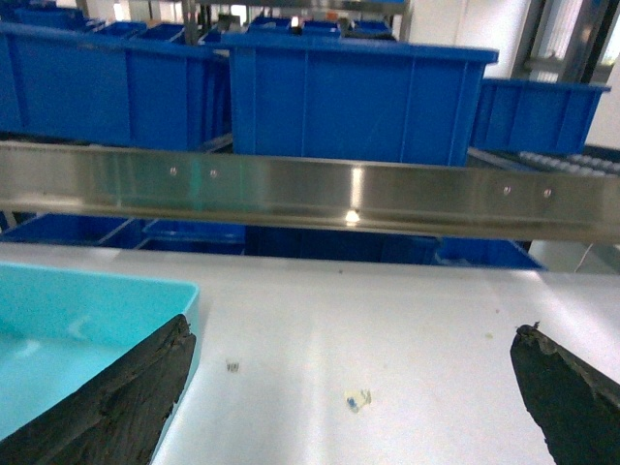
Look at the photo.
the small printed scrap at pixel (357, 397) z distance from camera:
0.409 meters
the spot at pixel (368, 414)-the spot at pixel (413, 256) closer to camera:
the spot at pixel (368, 414)
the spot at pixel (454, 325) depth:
0.529 meters
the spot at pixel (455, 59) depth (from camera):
0.493 meters
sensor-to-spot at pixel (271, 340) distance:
0.478 meters
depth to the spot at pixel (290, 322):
0.511 meters
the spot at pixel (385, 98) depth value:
0.517 meters
